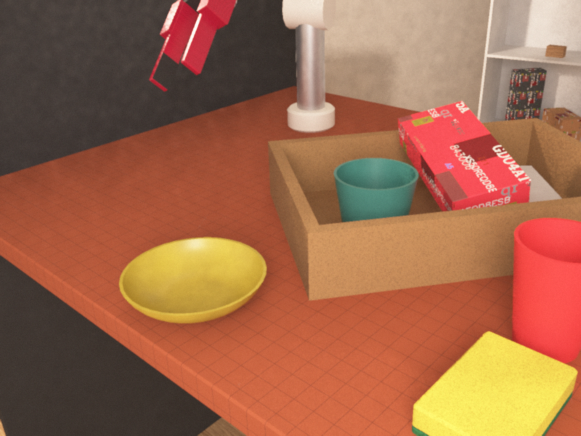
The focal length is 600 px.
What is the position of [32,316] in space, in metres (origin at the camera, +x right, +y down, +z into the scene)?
(-0.434, 0.166, 1.008)

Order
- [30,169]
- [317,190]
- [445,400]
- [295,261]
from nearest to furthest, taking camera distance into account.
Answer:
[445,400], [295,261], [317,190], [30,169]

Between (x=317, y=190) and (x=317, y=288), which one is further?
(x=317, y=190)

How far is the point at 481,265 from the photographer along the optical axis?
606mm

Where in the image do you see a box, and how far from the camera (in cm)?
(461, 160), 67.3 cm

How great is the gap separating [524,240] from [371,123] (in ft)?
1.99

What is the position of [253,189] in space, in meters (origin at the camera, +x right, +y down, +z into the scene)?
(-0.051, -0.040, 0.832)

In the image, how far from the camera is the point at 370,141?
2.605 feet

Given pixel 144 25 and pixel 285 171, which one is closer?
pixel 285 171

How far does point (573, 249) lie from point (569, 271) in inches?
2.82

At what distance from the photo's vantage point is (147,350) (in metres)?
0.55

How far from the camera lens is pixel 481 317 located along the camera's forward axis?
555mm

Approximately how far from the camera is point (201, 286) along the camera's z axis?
0.61 metres

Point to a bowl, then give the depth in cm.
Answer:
(193, 279), 62.1 cm

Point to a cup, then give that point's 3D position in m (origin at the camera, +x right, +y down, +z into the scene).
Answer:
(375, 178), at (0.097, -0.045, 0.685)

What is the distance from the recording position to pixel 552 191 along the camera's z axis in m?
0.69

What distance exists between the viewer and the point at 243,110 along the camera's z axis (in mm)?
1174

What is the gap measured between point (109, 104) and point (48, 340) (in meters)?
0.42

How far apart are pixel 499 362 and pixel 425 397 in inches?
2.85

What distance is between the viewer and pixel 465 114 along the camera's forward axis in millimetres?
739
